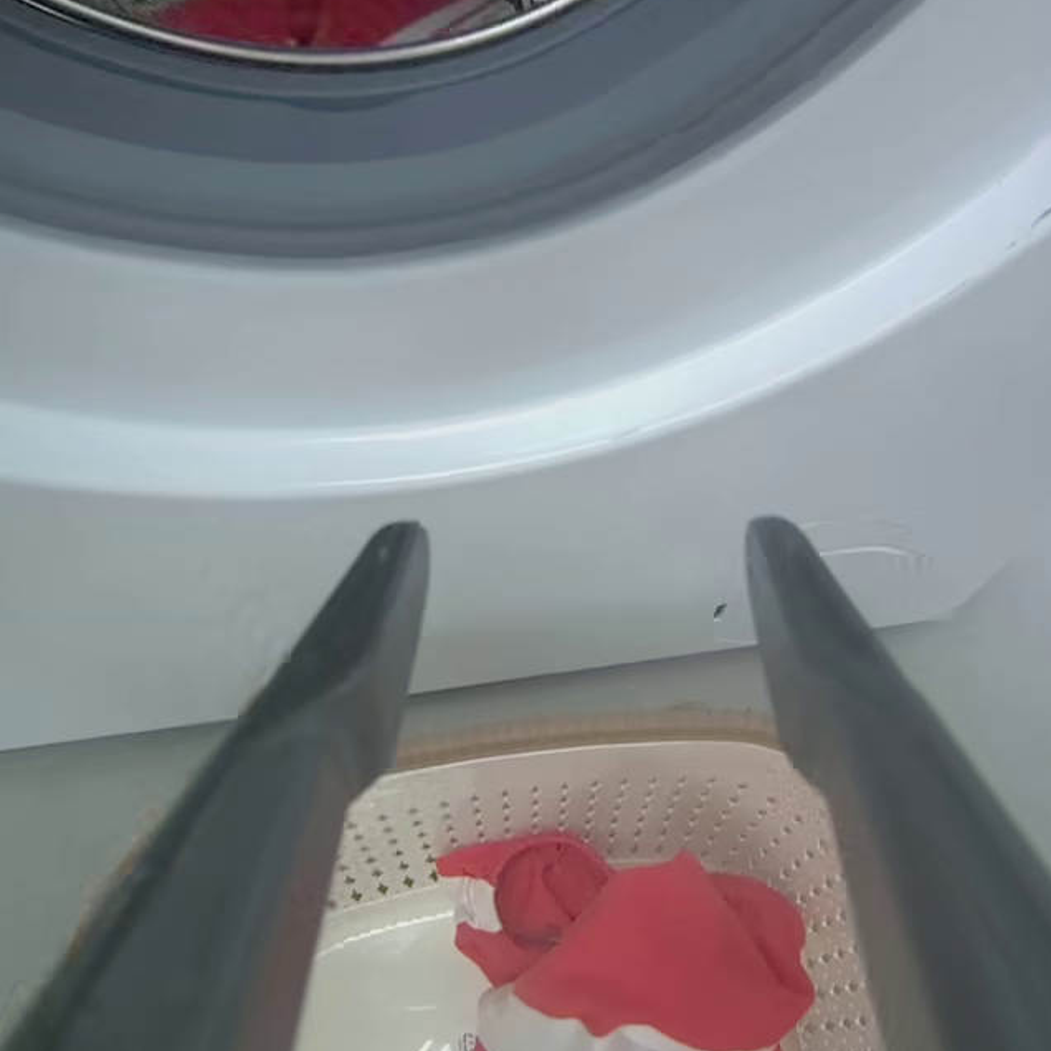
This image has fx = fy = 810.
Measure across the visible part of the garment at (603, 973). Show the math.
Real size ≈ 14.0 cm
Edges: (485, 973), (805, 973)
Apparent size = 805 − 485 = 320 px
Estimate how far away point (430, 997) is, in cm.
38.3
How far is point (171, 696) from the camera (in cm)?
38.5
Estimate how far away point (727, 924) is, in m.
0.300
